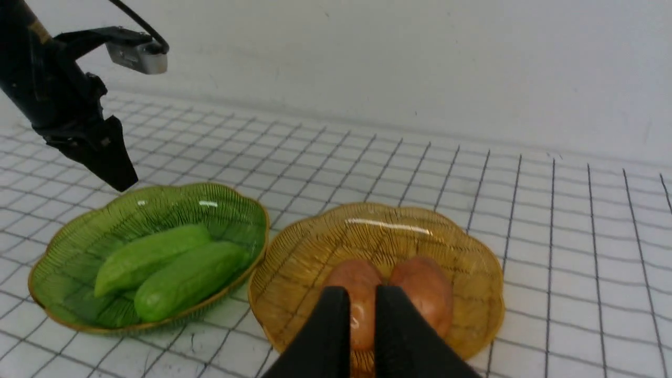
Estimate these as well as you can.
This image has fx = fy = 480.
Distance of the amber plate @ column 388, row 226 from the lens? 0.554 metres
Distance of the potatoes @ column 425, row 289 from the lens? 0.417 metres
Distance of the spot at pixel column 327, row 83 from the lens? 0.831 metres
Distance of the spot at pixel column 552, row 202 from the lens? 0.641 metres
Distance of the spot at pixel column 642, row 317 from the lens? 0.471 metres
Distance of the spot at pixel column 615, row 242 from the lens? 0.567 metres
